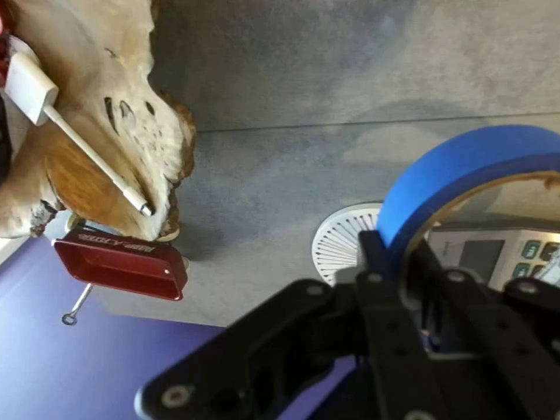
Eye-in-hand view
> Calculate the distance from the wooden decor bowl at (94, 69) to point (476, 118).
0.202 m.
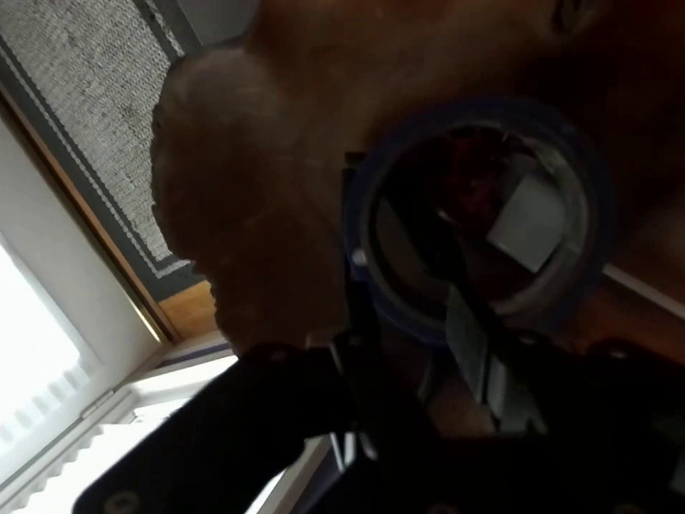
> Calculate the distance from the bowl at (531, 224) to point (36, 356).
1.441 m.
